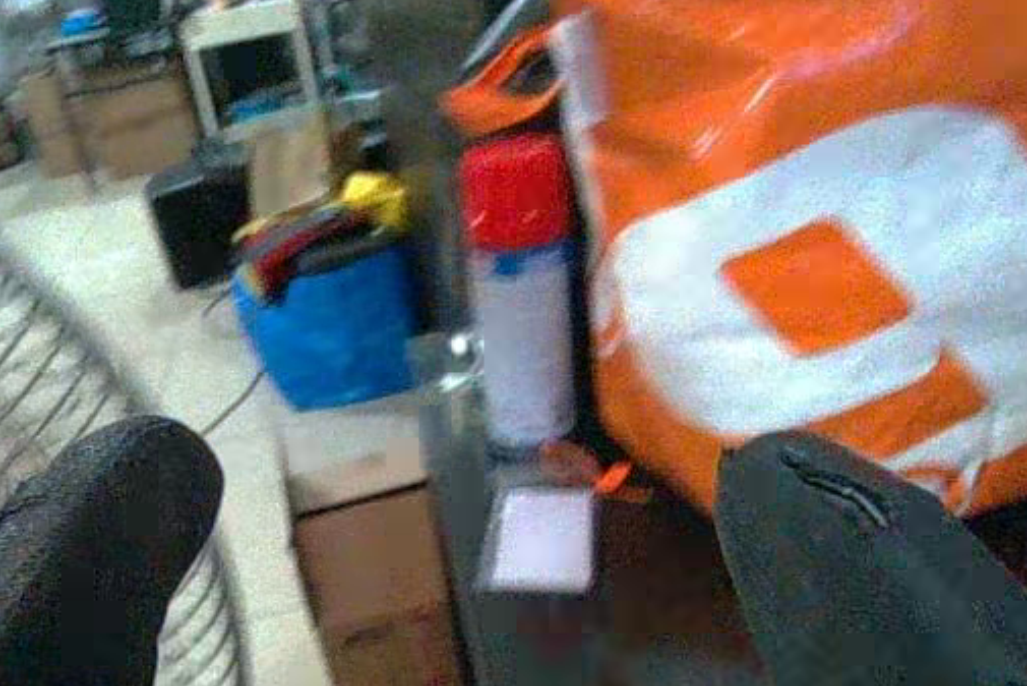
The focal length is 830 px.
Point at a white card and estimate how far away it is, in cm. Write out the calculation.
Location: (546, 526)
Endpoints: (495, 541), (592, 541)
Size in pixels = 592 - 495 = 97 px
Physical size ≈ 5.3 cm
Depth = focal length × physical size / size in pixels = 830 × 5.3 / 97 = 45.4 cm
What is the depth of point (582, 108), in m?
0.370
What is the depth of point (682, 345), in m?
0.380
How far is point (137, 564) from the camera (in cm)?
8.2
